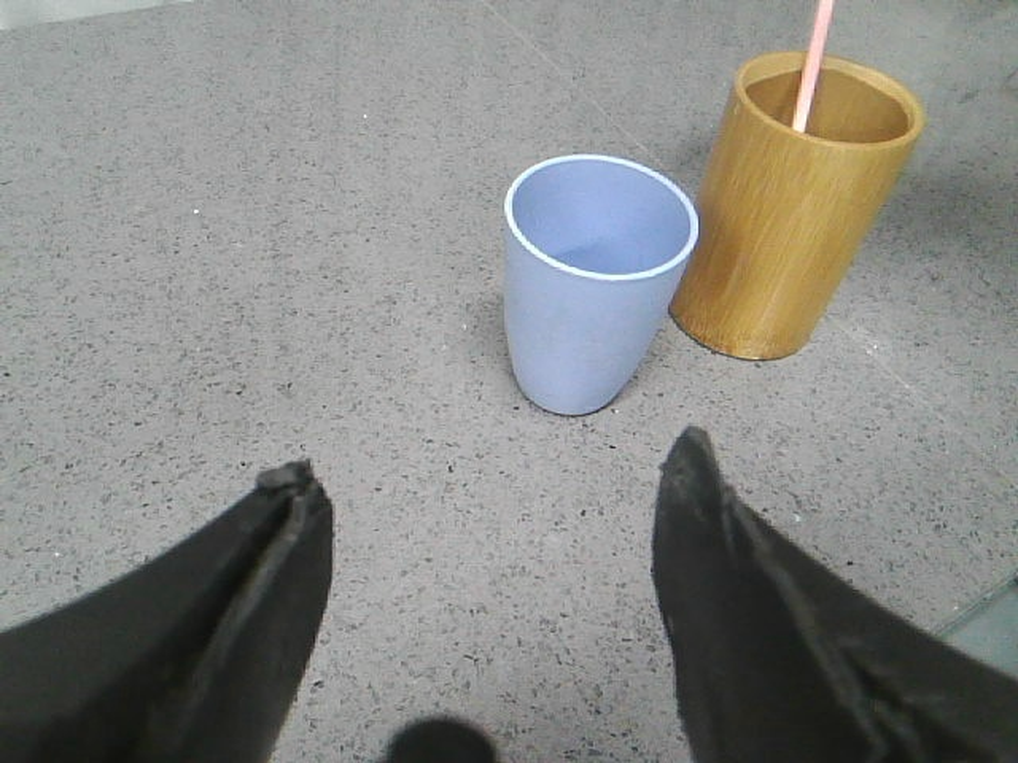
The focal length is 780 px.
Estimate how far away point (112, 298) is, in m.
0.408
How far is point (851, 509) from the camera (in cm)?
35.5
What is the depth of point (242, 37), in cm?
59.5
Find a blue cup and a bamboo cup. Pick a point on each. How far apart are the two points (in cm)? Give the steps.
Blue cup: at (589, 304), depth ≈ 30.0 cm
Bamboo cup: at (788, 223), depth ≈ 34.6 cm
Gap in the image plane ≈ 10.0 cm
Depth gap = 34.6 - 30.0 = 4.6 cm
Total distance = √(gap in the image plane² + depth gap²) = √(10.0² + 4.6²) = 11.0 cm
